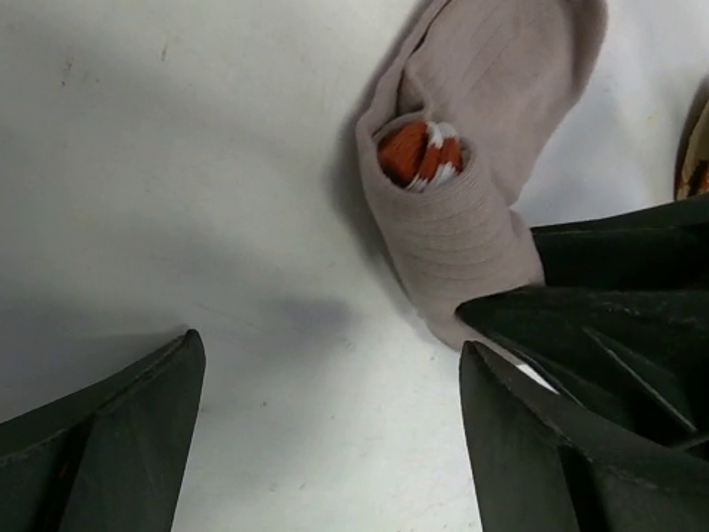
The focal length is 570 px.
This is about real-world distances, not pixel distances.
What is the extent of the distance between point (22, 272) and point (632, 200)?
315mm

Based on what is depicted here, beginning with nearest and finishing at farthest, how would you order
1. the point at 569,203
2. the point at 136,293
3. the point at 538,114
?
the point at 136,293 → the point at 538,114 → the point at 569,203

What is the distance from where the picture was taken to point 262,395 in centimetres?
17.6

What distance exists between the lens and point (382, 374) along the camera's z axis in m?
0.216

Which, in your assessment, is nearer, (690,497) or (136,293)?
(690,497)

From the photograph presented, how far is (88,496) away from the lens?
85mm

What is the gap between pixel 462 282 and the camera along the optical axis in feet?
0.562

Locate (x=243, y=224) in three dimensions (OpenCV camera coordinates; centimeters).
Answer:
(-2.9, -1.1, 15.2)

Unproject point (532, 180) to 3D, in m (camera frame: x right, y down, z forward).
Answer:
(0.077, -0.037, 0.247)

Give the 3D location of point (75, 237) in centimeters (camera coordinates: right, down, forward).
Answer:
(-6.0, -0.6, 12.3)

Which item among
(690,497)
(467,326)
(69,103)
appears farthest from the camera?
(467,326)

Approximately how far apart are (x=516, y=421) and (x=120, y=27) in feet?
0.355

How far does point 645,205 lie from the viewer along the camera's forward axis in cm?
34.6

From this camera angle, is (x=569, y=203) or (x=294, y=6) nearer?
(x=294, y=6)

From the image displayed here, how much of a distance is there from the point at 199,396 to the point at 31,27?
0.090 meters

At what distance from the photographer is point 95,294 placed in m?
0.130

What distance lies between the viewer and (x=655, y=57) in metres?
0.292

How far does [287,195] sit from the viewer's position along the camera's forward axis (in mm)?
159

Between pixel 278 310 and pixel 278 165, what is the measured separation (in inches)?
1.70

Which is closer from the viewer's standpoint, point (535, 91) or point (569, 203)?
point (535, 91)

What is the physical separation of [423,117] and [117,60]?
81 millimetres

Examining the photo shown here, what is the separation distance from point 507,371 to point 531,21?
13.1 cm

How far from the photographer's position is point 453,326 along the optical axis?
19.1 centimetres
